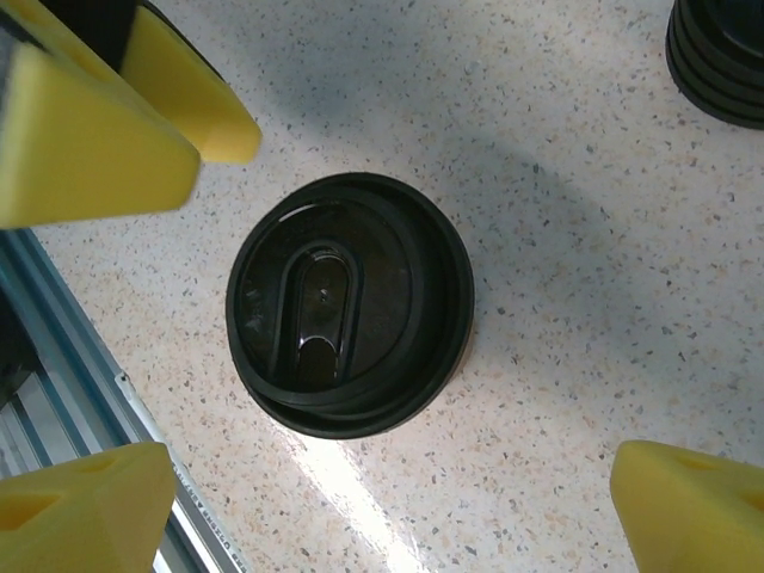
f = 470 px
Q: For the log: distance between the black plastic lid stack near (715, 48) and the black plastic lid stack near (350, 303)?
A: Roughly 16.3 centimeters.
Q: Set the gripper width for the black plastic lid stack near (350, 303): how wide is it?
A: Roughly 8.0 centimeters.
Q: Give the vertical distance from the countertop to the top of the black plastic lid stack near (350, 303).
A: Its top is 10.8 centimeters up.
